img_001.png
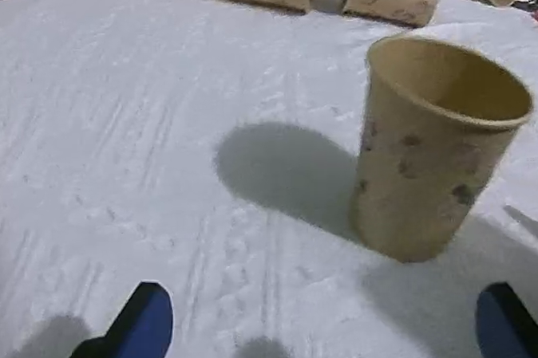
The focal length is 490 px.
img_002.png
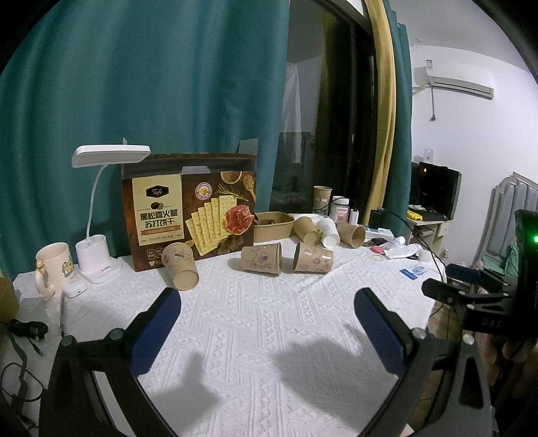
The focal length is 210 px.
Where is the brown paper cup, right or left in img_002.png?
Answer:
left
